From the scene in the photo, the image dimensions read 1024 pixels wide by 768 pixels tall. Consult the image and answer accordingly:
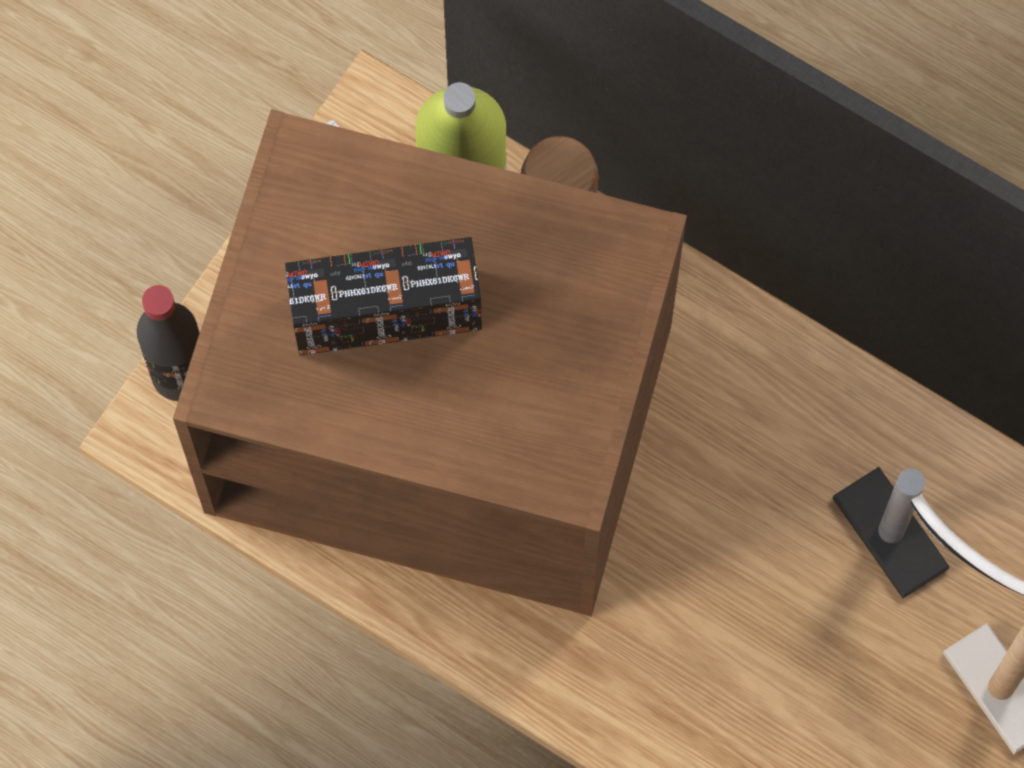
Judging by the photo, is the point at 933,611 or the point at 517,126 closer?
the point at 933,611

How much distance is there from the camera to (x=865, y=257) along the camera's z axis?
12.281ft

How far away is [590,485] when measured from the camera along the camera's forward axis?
10.163 ft

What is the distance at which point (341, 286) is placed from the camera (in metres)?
3.060

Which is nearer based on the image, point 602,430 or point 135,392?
point 602,430

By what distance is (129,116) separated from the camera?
166.95 inches

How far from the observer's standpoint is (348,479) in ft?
10.707

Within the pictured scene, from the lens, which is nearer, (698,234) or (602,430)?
(602,430)

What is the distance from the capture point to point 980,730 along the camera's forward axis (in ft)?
11.035

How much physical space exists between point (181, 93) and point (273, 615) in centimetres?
67.7

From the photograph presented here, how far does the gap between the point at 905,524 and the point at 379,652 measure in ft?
2.945

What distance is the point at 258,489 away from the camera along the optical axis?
3.425m

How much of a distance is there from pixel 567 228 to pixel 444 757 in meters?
1.020

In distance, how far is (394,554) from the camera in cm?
340.4

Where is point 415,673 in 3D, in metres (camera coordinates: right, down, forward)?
(-0.114, 0.341, 4.030)

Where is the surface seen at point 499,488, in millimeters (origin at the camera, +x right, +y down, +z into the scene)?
(-11, 95, 3097)

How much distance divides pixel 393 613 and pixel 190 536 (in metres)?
0.732

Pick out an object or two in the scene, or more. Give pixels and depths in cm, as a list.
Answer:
- box [384, 296]: 305.7 cm
